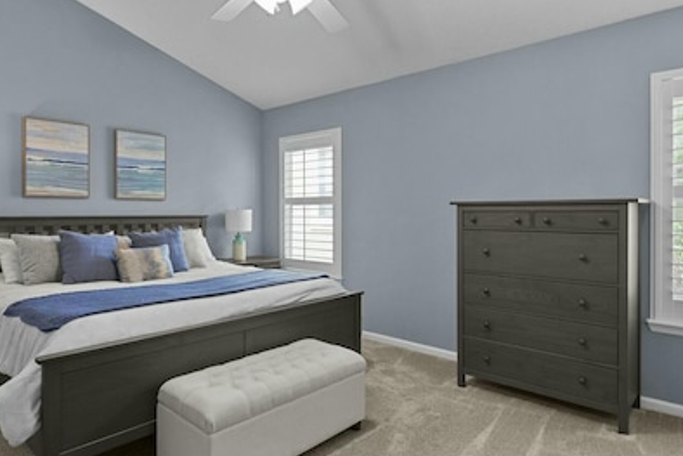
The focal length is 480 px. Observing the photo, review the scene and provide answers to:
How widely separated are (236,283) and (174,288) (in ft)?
1.30

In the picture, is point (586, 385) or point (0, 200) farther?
point (0, 200)

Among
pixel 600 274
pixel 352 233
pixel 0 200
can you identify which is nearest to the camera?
pixel 600 274

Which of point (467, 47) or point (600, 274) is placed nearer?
point (600, 274)

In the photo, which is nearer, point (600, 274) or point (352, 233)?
point (600, 274)

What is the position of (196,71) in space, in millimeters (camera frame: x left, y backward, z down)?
(1582, -5062, -1702)

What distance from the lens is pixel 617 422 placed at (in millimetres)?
2931

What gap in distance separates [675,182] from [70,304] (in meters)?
3.62

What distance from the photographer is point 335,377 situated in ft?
8.39

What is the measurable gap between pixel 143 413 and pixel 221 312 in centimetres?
63

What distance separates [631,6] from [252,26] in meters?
2.87

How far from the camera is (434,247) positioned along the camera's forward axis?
4292 millimetres

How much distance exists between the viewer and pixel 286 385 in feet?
7.51

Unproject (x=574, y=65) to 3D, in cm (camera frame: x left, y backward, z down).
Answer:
(-167, -346, -118)

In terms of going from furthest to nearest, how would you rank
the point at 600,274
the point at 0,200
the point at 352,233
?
the point at 352,233 → the point at 0,200 → the point at 600,274

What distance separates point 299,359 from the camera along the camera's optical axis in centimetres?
260

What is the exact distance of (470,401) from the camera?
329 cm

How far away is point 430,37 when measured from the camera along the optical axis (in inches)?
149

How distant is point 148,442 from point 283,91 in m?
3.71

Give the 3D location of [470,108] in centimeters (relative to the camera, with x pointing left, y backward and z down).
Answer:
(-108, -401, -101)

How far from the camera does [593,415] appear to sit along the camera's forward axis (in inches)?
123

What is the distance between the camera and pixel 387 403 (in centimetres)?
322

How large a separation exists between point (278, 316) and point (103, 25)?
132 inches
